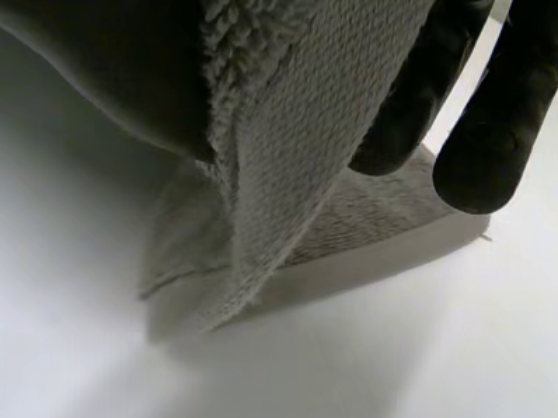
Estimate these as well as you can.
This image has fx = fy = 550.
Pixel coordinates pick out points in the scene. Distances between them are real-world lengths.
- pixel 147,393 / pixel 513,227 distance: 0.249 meters
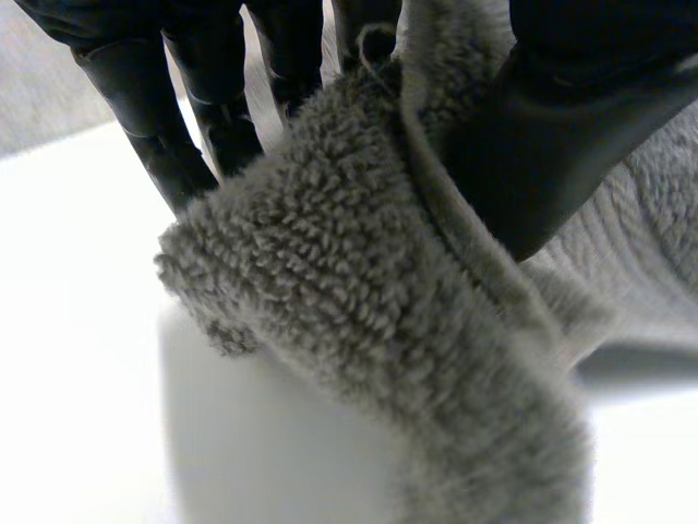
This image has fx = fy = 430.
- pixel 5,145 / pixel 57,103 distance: 0.081 meters
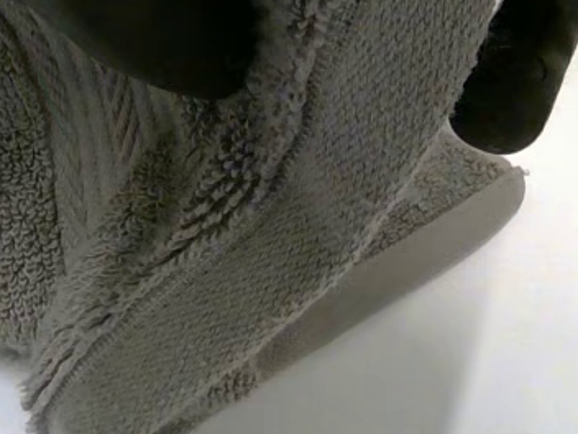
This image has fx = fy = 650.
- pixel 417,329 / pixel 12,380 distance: 0.127 meters
